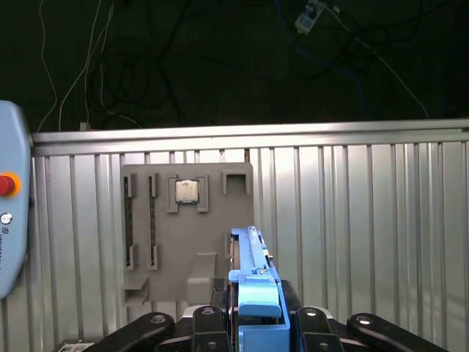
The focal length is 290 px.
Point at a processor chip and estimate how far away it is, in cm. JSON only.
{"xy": [187, 191], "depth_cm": 44.3}
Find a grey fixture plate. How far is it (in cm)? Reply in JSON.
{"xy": [187, 242], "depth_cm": 45.5}
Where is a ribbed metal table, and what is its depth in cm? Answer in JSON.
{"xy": [366, 220], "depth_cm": 47.0}
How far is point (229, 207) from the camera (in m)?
0.456
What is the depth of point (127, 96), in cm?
127.8
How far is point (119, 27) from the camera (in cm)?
127.0
